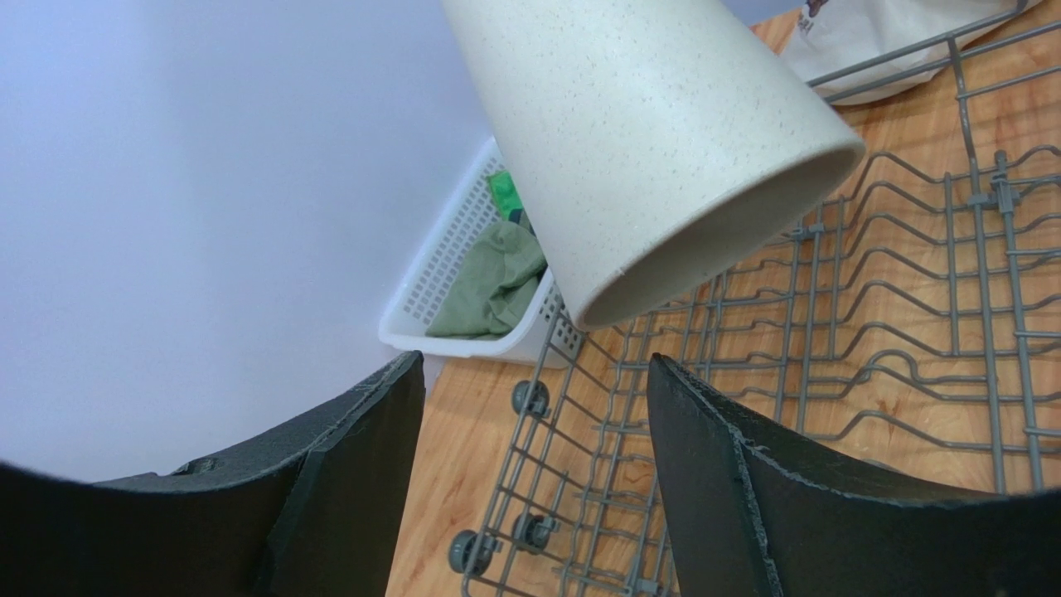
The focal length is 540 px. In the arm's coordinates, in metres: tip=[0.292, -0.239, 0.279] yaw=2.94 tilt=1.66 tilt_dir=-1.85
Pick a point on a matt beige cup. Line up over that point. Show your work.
Matt beige cup: pixel (675, 148)
Spot straight below the gripper: below the picture
Error right in the picture ≈ 0.062 m
Error up in the picture ≈ 0.016 m
Picture right, in the arm's axes = (cos(yaw), sin(yaw)) = (cos(2.94), sin(2.94)) = (-0.980, 0.200)
Picture up, in the arm's axes = (-sin(yaw), cos(yaw)) = (-0.200, -0.980)
Move = error right × picture right + error up × picture up = 0.062 × (-0.980, 0.200) + 0.016 × (-0.200, -0.980) = (-0.064, -0.003) m
Goal = tip + move = (0.292, -0.239) + (-0.064, -0.003) = (0.228, -0.242) m
Length of the move = √((-0.064)² + (-0.003)²) = 0.064 m
Lined up before the move (within 0.02 m)? 0.064 ≥ 0.02, so no
